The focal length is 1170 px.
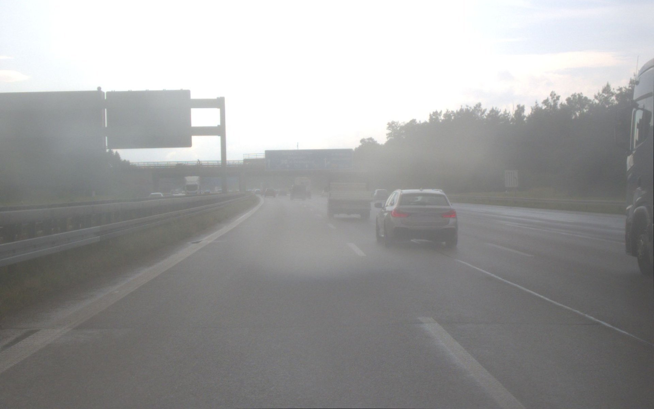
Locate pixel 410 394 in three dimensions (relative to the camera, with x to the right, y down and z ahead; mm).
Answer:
(626, 1406, 8537)

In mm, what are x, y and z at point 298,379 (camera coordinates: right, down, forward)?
(-206, 1383, 9093)

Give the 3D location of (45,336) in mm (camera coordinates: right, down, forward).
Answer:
(-2811, 1367, 11762)

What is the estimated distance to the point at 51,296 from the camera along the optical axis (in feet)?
51.0

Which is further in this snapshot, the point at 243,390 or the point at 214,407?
the point at 243,390

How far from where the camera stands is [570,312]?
13.9 meters

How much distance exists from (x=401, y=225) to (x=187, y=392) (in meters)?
19.3

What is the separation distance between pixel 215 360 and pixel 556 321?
483cm

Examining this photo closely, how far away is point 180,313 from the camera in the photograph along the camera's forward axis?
13.8 metres

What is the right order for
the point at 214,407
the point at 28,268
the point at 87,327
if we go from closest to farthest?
1. the point at 214,407
2. the point at 87,327
3. the point at 28,268

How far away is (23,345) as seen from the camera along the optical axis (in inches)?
431

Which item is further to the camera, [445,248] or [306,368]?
[445,248]

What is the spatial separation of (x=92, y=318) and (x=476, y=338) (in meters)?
4.52

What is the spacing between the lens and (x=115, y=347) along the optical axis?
11165mm

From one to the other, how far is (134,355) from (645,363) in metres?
4.49

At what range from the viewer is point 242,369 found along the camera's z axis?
382 inches

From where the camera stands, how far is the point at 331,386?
8922 millimetres

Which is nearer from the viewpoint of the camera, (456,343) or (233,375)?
(233,375)

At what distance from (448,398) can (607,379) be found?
62.7 inches

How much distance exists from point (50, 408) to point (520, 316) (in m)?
7.00

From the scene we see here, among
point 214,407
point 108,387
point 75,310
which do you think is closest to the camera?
point 214,407

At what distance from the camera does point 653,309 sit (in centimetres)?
1455

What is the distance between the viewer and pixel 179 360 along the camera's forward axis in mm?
10231
